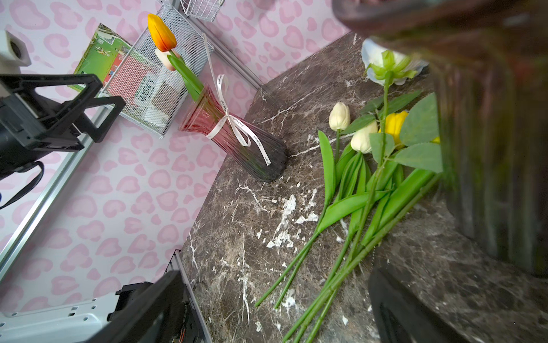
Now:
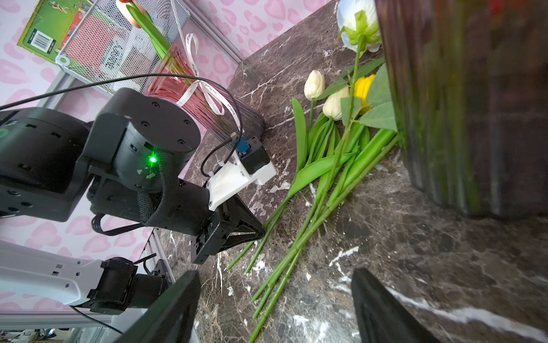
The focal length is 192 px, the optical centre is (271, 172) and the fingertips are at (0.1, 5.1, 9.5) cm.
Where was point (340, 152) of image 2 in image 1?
[374, 190]
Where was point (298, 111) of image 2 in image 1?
[325, 142]
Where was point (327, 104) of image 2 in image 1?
[355, 138]
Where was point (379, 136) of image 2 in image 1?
[416, 175]
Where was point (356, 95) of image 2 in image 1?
[388, 131]
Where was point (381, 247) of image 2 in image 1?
[427, 296]
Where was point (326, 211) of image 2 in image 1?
[362, 251]
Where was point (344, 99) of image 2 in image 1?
[373, 135]
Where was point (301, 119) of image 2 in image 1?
[328, 150]
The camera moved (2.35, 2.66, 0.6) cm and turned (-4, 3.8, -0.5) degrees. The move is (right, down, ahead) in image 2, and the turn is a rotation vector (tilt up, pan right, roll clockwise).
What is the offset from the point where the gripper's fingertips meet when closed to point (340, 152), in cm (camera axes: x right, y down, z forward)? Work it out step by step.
Match in image 1: (374, 190)
Lens distortion: small, but non-square pixels can throw off triangulation
Estimated depth ≈ 23.8 cm
Right of the camera ≈ 8.5 cm
Down from the camera ≈ -2.2 cm
Offset = (right, down, depth) - fingertips = (8.5, -2.2, 23.8) - (0.1, 5.1, 9.5) = (8.4, -7.3, 14.3) cm
Between the fingers? no
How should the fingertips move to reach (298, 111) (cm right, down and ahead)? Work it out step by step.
Match in image 1: (325, 142)
Lens distortion: small, but non-square pixels can throw off triangulation
Estimated depth ≈ 30.5 cm
Right of the camera ≈ 4.3 cm
Down from the camera ≈ -8.9 cm
Offset = (right, down, depth) - fingertips = (4.3, -8.9, 30.5) - (0.1, 5.1, 9.5) = (4.2, -14.0, 21.0) cm
Between the fingers? no
